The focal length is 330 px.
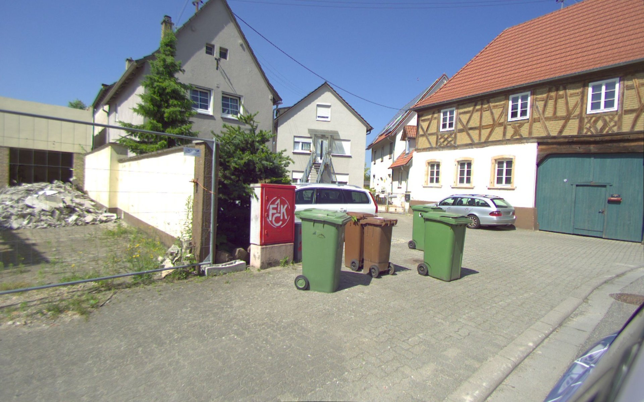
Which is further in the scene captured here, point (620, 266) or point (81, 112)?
point (81, 112)

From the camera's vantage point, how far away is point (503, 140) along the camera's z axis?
53.1ft

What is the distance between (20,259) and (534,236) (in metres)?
14.6

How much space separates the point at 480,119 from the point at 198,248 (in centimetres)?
1652

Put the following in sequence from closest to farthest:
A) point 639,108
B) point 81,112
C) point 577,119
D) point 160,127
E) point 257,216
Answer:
point 257,216 < point 160,127 < point 639,108 < point 577,119 < point 81,112

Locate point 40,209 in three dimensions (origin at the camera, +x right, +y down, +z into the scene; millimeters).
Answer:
(-7275, 317, 8735)

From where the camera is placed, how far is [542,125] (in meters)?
14.8

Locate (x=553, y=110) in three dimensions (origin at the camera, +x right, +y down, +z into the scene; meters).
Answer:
(10.19, -3.62, 14.41)

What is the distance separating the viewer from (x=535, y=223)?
14785 mm

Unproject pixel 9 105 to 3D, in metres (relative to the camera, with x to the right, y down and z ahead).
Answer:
(-14.77, -4.26, 15.94)

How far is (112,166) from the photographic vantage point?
441 inches

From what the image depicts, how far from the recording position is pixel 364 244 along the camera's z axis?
5.72 meters

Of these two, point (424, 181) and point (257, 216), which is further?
point (424, 181)

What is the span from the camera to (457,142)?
18.3m

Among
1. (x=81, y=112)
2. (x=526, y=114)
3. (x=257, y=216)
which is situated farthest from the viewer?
(x=81, y=112)

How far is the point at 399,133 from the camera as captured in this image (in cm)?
3190

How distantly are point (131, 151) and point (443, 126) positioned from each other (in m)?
18.1

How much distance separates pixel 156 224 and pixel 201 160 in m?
3.06

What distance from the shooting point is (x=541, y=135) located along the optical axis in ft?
48.3

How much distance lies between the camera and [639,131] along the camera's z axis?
12161 millimetres

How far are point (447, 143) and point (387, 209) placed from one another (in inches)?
211

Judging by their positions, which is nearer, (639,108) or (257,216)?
(257,216)

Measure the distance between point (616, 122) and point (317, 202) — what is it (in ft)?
41.0
